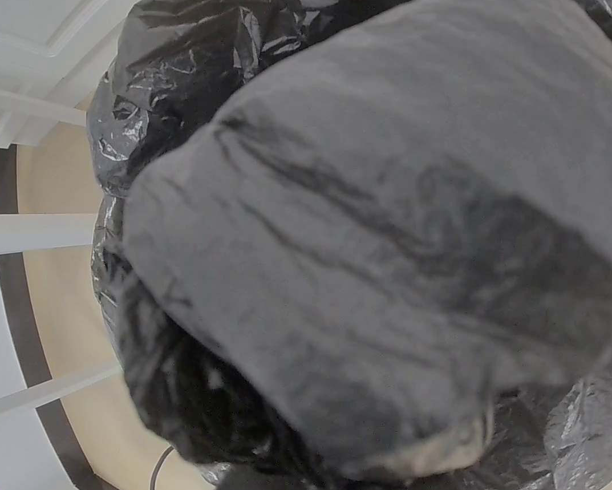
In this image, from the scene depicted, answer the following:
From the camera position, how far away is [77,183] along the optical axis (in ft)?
1.83

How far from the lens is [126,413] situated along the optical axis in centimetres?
59.3

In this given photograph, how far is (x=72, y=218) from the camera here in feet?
0.89

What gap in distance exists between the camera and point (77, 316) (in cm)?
61.6

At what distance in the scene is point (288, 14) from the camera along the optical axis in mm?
78

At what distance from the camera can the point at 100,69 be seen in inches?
17.52

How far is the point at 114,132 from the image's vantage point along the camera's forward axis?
0.10m

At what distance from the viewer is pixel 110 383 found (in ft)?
1.97

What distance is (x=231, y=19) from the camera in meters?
0.08
